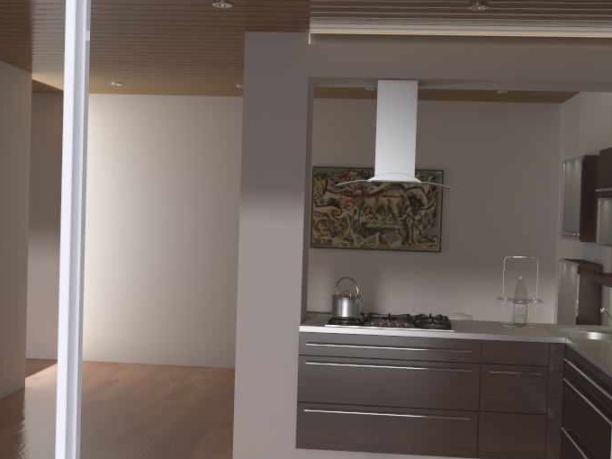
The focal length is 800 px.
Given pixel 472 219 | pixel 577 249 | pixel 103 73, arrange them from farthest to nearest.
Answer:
pixel 472 219
pixel 103 73
pixel 577 249

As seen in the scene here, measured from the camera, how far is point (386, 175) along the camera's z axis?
194 inches

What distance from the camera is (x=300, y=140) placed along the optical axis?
4915 millimetres

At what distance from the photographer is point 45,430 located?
18.5 ft

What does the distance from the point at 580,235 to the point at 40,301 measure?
5.38 m

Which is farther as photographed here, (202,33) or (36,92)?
(36,92)

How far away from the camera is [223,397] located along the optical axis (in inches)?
266

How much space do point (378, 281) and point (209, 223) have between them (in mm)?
1774

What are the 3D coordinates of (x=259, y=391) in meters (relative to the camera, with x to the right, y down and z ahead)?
(-0.29, 1.01, 4.98)

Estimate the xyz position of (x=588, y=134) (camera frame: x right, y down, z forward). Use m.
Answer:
(2.12, -0.71, 5.96)

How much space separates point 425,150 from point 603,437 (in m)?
4.29

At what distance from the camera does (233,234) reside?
796cm

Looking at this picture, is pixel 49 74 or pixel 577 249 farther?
pixel 49 74

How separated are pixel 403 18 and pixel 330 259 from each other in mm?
3729

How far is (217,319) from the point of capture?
7995 millimetres

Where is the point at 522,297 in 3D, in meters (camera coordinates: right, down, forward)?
(1.38, 0.43, 5.07)

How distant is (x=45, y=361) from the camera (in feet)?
26.4

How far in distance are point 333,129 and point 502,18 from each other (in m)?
3.56

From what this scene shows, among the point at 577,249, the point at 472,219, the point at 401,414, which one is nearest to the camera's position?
the point at 401,414

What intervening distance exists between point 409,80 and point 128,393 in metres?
3.67

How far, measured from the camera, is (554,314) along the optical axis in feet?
25.0

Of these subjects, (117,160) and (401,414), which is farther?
(117,160)

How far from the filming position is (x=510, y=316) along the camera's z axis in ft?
25.3
